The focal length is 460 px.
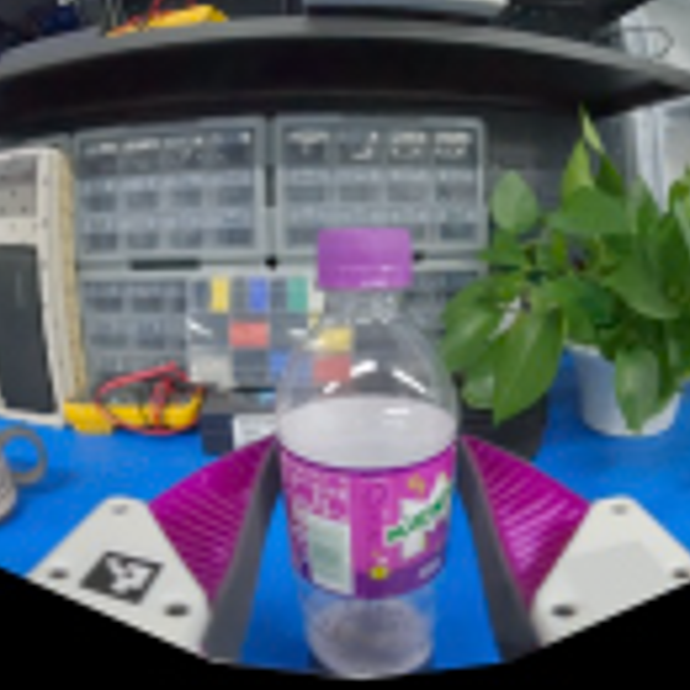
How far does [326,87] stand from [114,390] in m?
0.53

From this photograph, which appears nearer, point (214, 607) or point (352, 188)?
point (214, 607)

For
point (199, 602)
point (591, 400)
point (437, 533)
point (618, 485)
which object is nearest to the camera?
point (199, 602)

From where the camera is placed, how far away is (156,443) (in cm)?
50.5

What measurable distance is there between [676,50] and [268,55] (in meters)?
0.89

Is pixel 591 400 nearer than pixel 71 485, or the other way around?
pixel 71 485

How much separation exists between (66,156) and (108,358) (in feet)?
0.91

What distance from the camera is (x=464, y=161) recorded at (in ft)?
1.84

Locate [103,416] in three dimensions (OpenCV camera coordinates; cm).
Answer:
(-28.7, 9.7, 50.1)

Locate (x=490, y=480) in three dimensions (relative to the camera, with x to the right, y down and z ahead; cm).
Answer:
(4.4, 4.3, 13.4)

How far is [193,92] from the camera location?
0.61m

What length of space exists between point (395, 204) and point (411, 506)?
493 mm

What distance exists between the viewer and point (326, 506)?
0.13 m

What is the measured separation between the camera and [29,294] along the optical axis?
0.47m

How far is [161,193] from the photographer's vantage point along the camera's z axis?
0.54m

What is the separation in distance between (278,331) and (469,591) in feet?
1.17

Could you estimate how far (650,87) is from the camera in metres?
0.47

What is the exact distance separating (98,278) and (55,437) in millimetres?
221

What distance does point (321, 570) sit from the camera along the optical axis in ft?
0.48

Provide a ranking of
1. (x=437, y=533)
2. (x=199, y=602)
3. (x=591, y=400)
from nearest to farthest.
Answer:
(x=199, y=602) → (x=437, y=533) → (x=591, y=400)

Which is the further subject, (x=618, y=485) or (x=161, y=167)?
(x=161, y=167)

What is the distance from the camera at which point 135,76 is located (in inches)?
19.11

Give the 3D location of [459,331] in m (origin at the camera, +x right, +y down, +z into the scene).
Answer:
(0.111, -0.011, 0.447)
